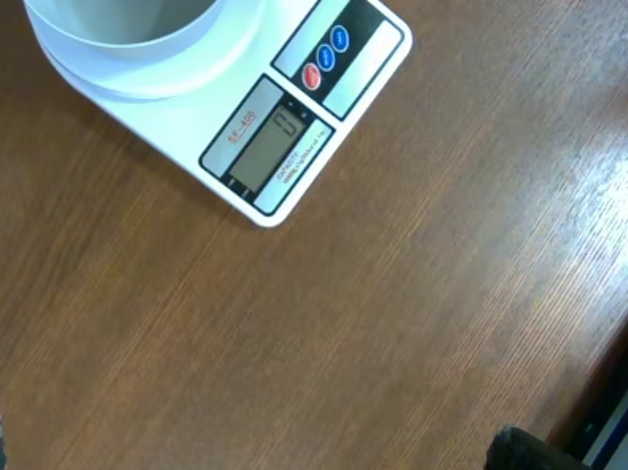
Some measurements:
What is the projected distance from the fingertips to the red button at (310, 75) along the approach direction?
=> 26.0 centimetres more.
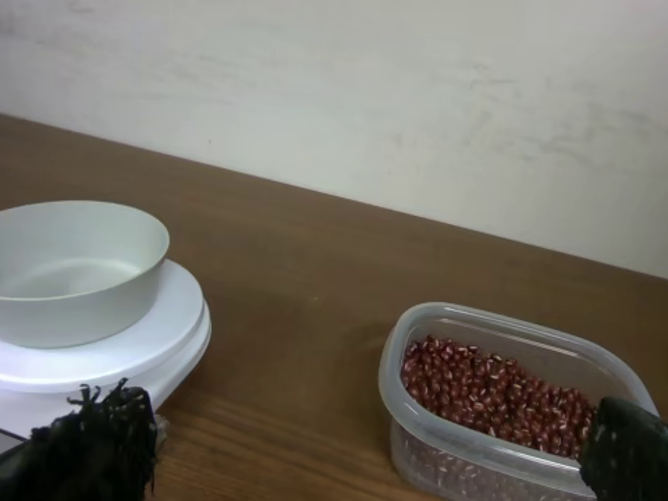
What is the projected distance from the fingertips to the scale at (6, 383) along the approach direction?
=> 12.0 centimetres more.
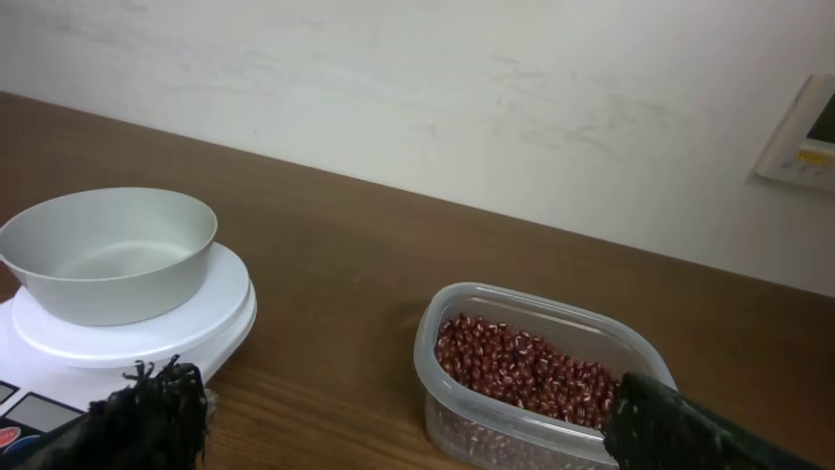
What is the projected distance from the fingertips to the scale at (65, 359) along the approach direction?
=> 11.9 centimetres more.
